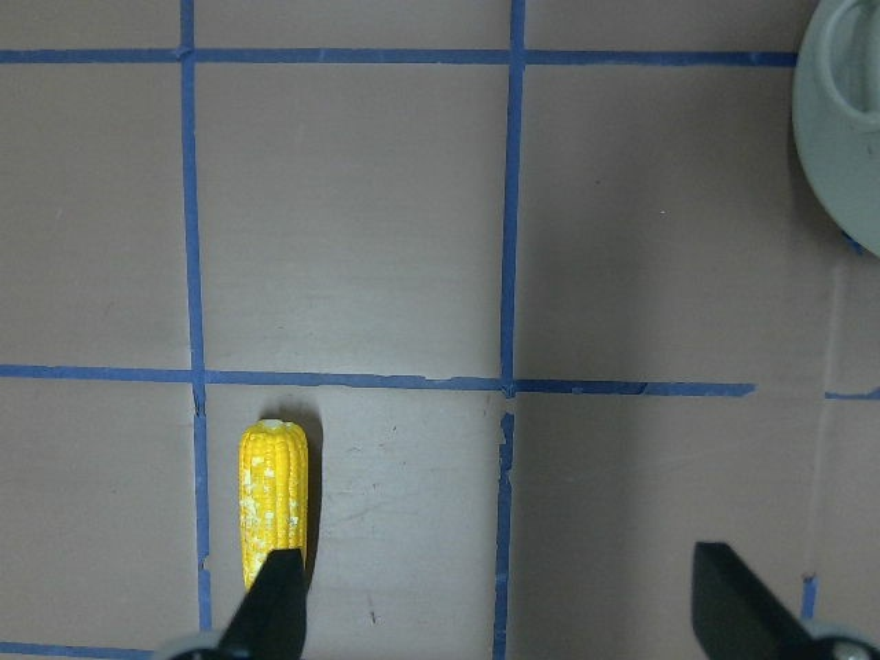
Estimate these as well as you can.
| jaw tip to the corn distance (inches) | 12.7 |
